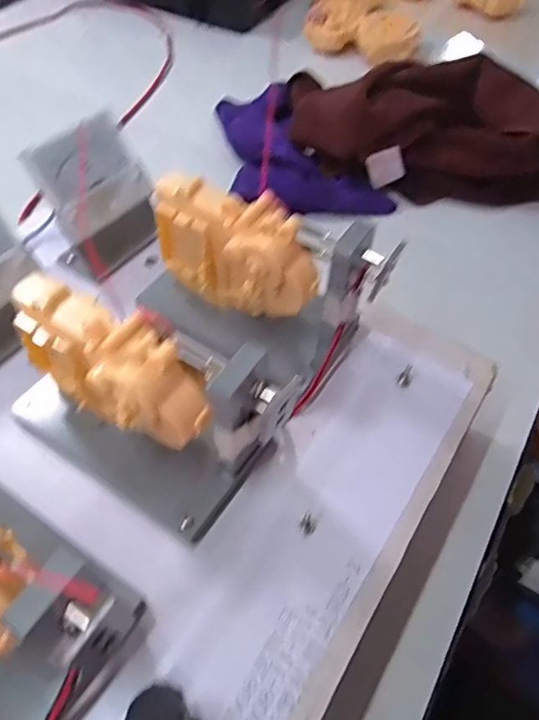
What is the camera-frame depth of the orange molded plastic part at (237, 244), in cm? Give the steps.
Edges: (160, 253), (311, 254)
True size across the line of sight ≈ 8.1 cm
Size in the image = √((311 - 160)² + (254 - 253)²) = 151 px
Focal length ≈ 540 px
Distance from the camera = focal length × true size / size in the image = 540 × 8.1 / 151 = 29.0 cm
